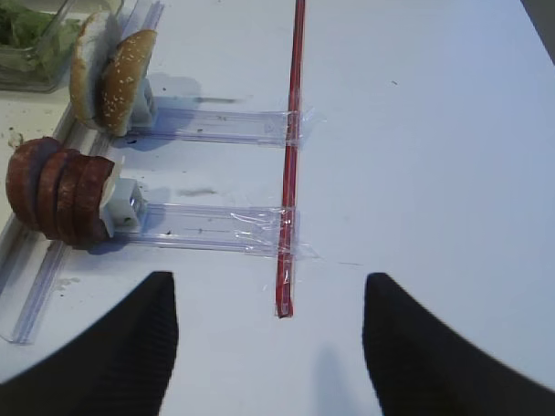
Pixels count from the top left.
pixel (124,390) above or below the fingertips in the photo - below
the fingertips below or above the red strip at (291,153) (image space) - below
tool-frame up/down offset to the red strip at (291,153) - 4.4 cm down
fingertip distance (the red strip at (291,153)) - 27.4 cm
